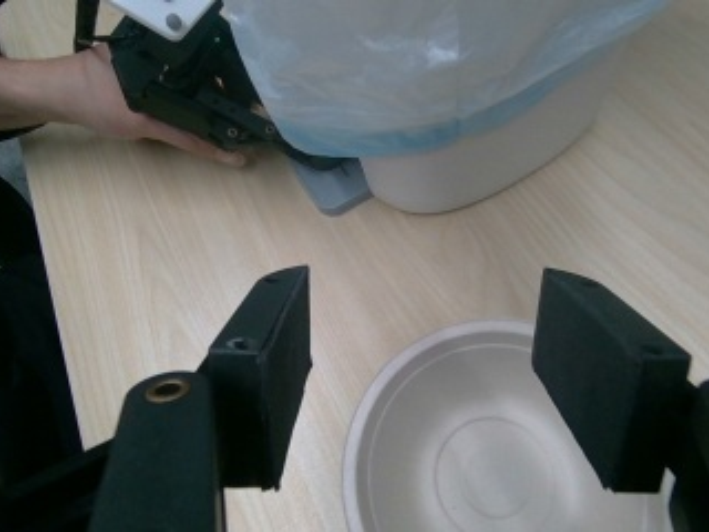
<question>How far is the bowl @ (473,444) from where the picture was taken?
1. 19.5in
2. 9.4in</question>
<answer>2</answer>
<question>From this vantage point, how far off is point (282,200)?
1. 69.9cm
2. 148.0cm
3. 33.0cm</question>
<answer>3</answer>
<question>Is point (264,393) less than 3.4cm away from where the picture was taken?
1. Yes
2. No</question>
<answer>2</answer>
